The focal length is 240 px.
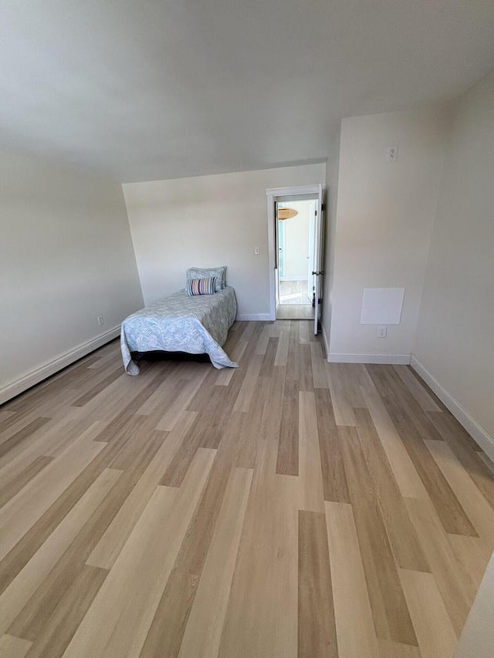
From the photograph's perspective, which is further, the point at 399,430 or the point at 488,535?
the point at 399,430

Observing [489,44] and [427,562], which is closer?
[427,562]

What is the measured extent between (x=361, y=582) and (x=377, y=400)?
1332 mm

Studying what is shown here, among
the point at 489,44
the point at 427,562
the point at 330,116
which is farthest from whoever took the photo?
the point at 330,116

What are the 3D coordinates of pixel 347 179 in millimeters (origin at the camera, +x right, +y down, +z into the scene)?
(902, -1341, 2176)

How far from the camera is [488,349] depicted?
1566 millimetres

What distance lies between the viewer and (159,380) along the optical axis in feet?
8.55

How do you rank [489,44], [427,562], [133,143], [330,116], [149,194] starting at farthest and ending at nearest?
[149,194] → [133,143] → [330,116] → [489,44] → [427,562]

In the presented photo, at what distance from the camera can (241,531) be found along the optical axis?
120 cm

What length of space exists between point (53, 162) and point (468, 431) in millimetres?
4793

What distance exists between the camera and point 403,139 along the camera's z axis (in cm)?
201

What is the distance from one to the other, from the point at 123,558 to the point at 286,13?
8.63ft

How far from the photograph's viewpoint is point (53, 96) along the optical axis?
5.41 ft

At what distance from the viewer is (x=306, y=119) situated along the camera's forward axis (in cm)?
211

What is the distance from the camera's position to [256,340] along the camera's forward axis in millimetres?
3479

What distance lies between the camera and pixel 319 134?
95.9 inches

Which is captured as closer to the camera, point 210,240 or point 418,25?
point 418,25

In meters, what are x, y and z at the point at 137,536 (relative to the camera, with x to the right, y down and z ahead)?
(-0.54, 1.03, 1.21)

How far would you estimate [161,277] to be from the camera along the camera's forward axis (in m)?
4.45

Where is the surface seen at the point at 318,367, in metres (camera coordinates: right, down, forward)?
(0.78, 0.42, 2.64)

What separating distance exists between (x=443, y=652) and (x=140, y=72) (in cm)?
299

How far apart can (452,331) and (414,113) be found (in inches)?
69.2

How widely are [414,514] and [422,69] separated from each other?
2565 mm
